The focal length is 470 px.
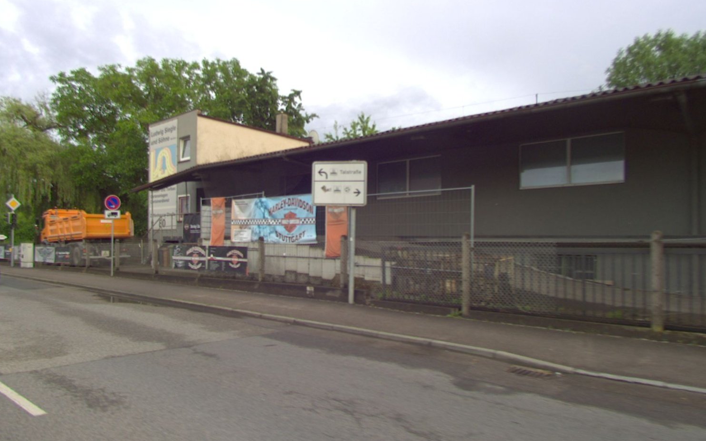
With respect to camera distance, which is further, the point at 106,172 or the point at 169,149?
the point at 106,172

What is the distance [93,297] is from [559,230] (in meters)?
13.5

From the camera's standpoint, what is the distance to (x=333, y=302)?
11.4m

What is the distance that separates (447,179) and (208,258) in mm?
8030

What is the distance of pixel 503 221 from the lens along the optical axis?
14.4 meters

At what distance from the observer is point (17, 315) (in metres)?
9.85

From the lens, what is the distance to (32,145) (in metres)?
31.0

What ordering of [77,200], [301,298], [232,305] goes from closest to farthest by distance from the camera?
[232,305] < [301,298] < [77,200]

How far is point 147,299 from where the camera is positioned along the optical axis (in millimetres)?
12897

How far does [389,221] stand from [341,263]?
5.79 metres

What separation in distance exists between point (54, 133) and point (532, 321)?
38.5 m

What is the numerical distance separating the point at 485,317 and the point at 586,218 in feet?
18.5

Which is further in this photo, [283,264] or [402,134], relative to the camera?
[283,264]

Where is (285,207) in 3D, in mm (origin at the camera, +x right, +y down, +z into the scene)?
(-2029, -382, 14093)

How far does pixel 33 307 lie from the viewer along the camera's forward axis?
1114 centimetres

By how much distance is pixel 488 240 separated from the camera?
555 inches

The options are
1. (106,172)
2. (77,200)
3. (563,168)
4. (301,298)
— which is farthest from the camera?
(77,200)

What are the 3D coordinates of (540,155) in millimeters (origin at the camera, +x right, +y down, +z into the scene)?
(5235, -1764, 13999)

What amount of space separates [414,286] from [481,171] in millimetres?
5472

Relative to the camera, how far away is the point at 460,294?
9784mm

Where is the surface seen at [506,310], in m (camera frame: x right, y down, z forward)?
(2.83, 1.63, 9.11)

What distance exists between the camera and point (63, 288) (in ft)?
54.7

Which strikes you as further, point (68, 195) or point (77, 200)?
point (77, 200)
